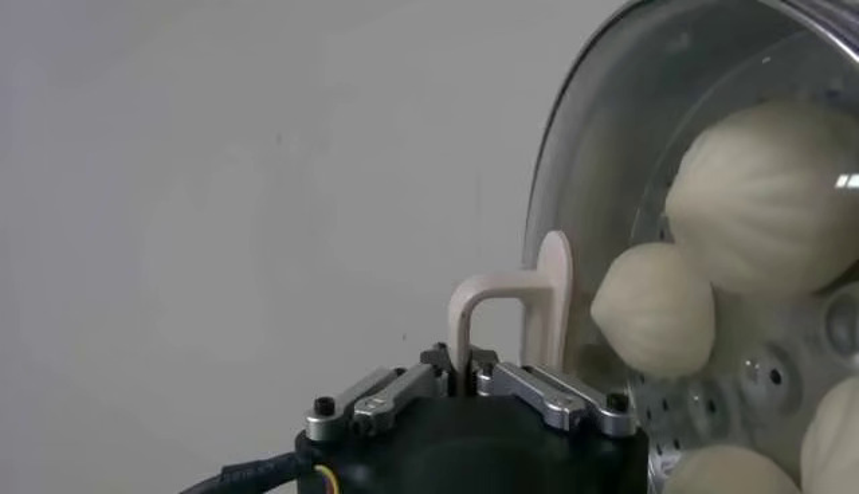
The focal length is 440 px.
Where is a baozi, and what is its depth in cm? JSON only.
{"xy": [765, 199], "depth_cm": 15.2}
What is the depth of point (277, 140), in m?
0.476
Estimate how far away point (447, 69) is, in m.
0.468
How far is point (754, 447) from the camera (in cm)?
21.0
